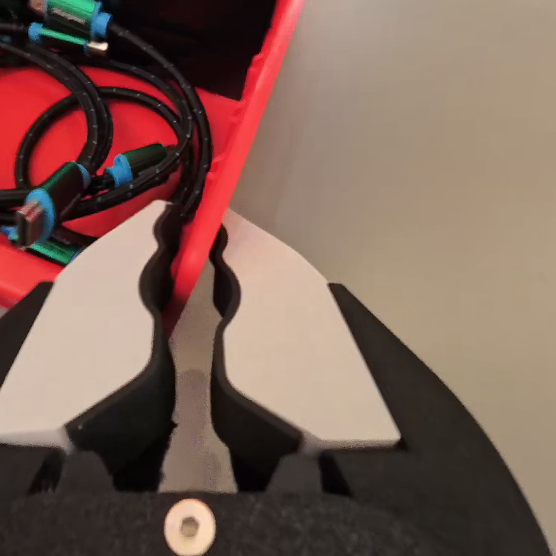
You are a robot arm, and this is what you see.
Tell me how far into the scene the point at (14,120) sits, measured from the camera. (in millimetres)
193
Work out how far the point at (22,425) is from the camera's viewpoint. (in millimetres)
59
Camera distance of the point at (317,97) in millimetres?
242
